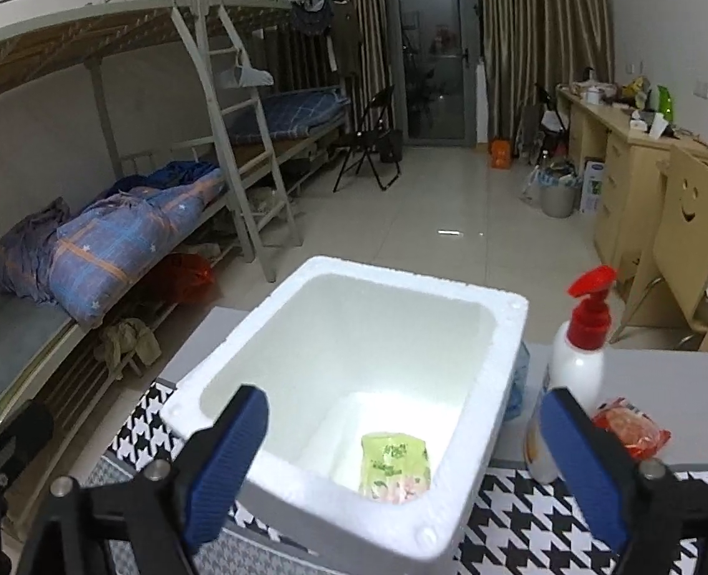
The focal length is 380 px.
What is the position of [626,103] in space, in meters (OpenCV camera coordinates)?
(1.787, -1.264, 1.862)

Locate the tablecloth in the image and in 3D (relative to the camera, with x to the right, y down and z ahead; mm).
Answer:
(557, 535), at (157, 203, 228)

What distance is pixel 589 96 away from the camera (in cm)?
189.2

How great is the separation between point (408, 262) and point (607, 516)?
1929 millimetres

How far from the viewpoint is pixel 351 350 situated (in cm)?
32.0

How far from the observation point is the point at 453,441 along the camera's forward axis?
0.16 meters

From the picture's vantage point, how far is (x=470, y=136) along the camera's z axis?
3420mm

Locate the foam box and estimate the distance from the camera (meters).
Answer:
(340,362), 0.327 meters

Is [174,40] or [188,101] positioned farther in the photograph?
[188,101]

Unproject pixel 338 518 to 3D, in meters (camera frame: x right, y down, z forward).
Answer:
(-0.009, 0.096, 0.139)

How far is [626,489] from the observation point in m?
0.06

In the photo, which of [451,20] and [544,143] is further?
[451,20]

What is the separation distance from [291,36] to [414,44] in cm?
122.1

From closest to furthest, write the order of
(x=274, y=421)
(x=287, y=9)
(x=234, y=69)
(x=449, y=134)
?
(x=274, y=421) → (x=234, y=69) → (x=287, y=9) → (x=449, y=134)

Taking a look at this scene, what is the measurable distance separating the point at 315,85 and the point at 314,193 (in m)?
1.36

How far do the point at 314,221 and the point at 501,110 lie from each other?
2.03 meters

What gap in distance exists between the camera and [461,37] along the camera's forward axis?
2.92 m

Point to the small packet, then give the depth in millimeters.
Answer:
(630, 425), 268 millimeters

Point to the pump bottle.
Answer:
(573, 379)

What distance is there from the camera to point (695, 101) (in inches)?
48.20

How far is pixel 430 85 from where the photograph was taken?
3314 mm
